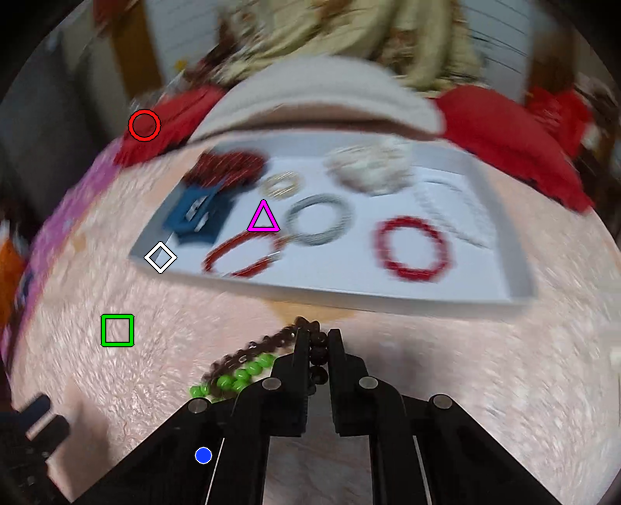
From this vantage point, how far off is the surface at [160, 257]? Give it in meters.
0.204
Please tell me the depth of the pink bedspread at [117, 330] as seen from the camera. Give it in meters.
0.161
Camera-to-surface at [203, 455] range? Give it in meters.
0.051
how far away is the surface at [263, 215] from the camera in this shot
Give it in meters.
0.218
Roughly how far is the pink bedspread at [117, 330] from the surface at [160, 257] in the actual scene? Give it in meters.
0.085
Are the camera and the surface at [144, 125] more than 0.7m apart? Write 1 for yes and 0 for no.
0
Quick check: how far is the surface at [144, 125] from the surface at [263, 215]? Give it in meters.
0.435
